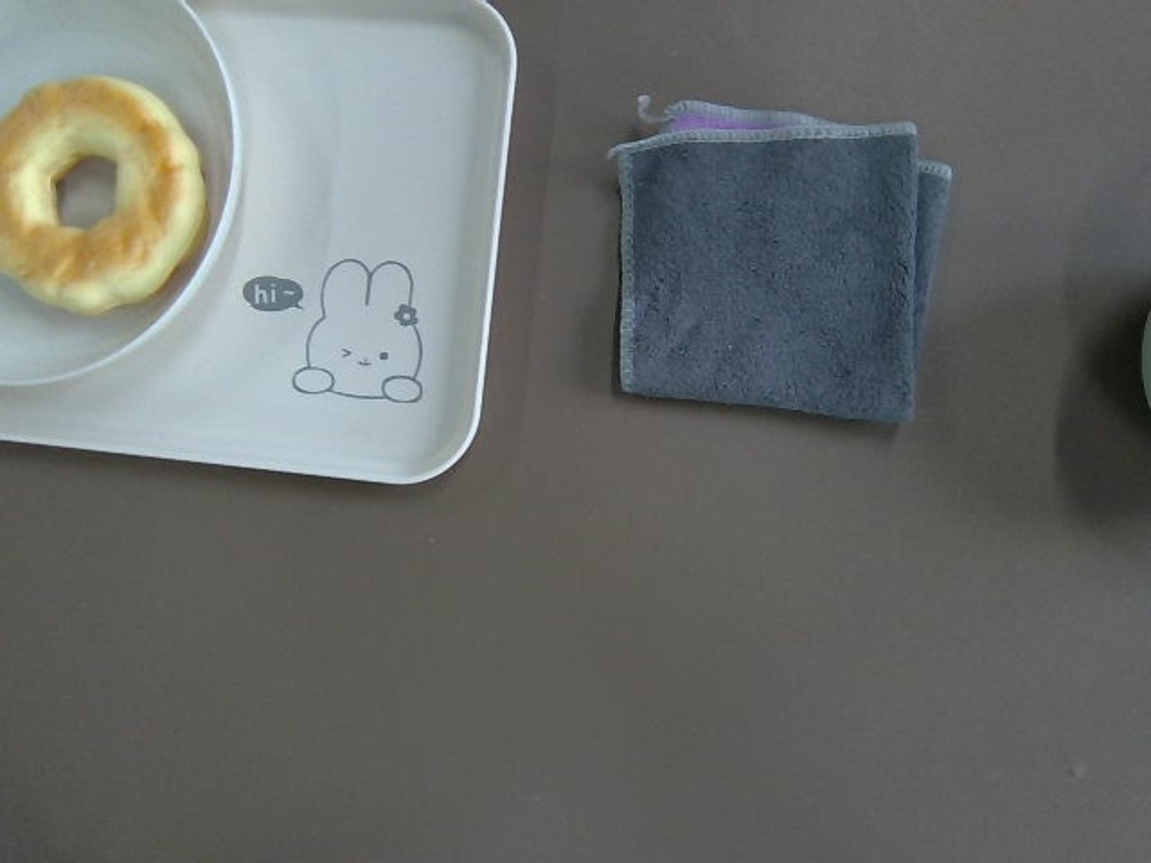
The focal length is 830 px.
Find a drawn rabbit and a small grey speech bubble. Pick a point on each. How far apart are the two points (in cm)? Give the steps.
Drawn rabbit: pixel (367, 333), depth ≈ 37.2 cm
Small grey speech bubble: pixel (276, 290), depth ≈ 37.8 cm
Gap in the image plane ≈ 4.7 cm
Depth gap = 37.8 - 37.2 = 0.6 cm
Distance = √(gap in the image plane² + depth gap²) = √(4.7² + 0.6²) = 4.7 cm
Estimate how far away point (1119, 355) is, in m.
0.342
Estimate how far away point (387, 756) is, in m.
0.361
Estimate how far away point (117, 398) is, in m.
0.381
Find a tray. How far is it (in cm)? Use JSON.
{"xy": [387, 124], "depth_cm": 37.7}
